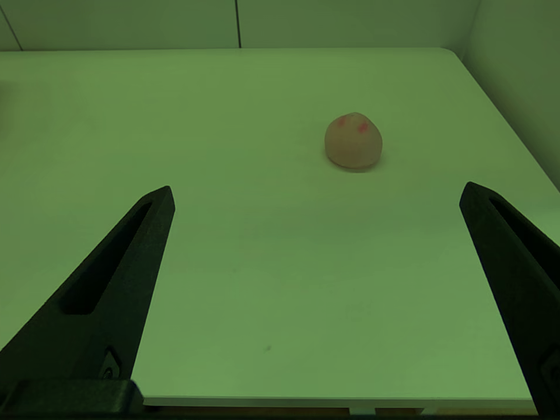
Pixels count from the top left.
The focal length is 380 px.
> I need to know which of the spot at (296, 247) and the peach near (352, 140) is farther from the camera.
The peach near (352, 140).
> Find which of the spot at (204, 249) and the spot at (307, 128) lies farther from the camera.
The spot at (307, 128).
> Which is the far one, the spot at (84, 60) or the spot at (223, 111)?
The spot at (84, 60).
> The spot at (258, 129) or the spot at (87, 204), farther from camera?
The spot at (258, 129).
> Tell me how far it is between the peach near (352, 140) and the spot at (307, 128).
~92 mm.
